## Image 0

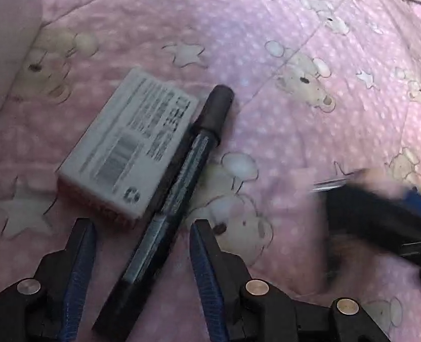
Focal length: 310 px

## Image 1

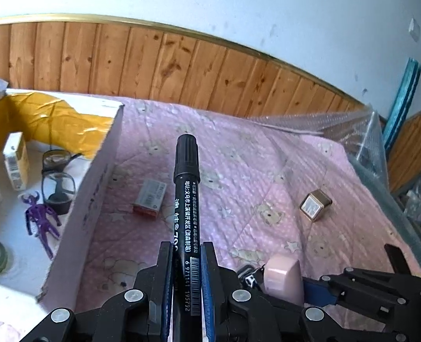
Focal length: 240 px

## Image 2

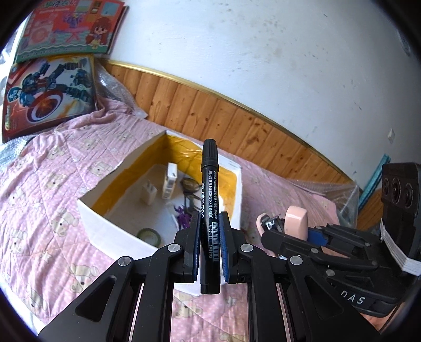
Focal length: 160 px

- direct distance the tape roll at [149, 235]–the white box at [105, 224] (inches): 5.5
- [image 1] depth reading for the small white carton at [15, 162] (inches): 9.9
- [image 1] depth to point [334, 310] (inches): 11.7
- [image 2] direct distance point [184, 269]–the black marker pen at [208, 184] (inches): 2.9
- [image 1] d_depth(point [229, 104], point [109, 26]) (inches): 9.1
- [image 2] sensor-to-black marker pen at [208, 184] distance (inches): 5.1
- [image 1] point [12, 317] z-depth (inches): 5.0
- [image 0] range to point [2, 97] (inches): 4.7
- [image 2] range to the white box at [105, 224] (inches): 6.3
